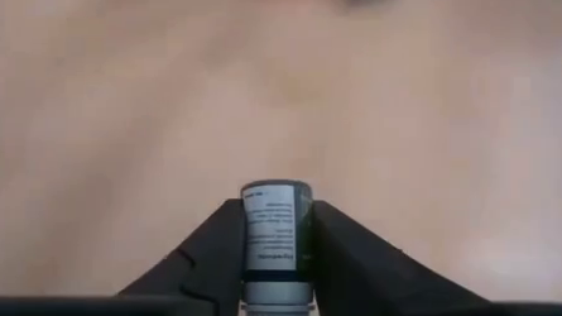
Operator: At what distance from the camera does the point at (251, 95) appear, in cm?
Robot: 16 centimetres
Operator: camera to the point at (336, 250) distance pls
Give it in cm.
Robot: 8 centimetres
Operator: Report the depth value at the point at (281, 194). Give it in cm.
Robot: 10 centimetres
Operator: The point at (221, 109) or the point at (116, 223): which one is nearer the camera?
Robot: The point at (116, 223)
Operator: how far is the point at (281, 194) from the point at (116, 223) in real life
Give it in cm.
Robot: 5 centimetres
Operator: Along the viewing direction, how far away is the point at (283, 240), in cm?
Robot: 10 centimetres
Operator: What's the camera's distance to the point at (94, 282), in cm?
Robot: 11 centimetres
